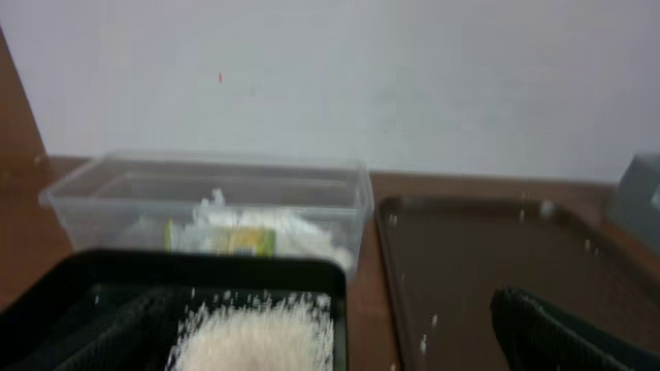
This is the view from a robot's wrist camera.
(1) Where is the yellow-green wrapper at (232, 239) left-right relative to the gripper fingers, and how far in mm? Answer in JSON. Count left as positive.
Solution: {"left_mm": 103}
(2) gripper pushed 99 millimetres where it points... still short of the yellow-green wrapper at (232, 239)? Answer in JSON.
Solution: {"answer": true}
